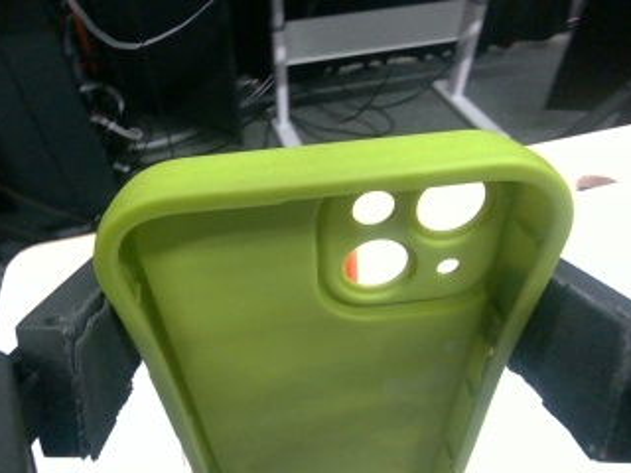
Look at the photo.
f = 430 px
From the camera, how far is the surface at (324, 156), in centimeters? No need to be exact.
6cm.

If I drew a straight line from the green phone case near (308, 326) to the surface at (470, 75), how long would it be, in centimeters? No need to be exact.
219cm.

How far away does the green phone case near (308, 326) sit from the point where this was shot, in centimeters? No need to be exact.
8cm.

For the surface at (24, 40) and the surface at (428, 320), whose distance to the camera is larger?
The surface at (24, 40).

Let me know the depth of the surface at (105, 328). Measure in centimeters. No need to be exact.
7cm.

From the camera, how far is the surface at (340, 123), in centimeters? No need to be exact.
175cm.

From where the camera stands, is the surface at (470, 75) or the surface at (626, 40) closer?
The surface at (626, 40).

